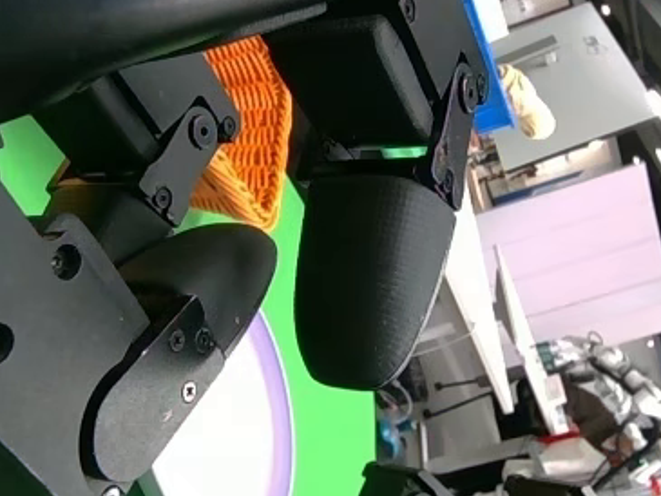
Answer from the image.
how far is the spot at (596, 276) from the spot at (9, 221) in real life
4.60 metres.
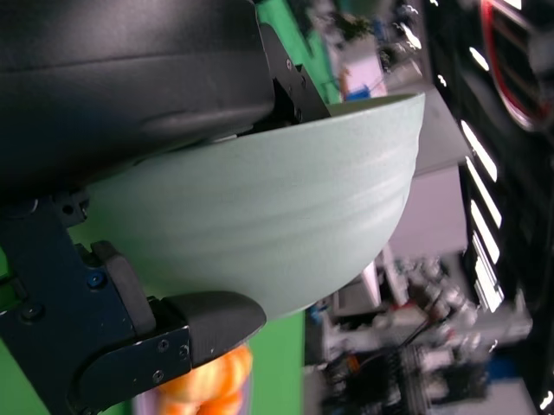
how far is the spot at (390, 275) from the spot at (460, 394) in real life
1.05 metres.
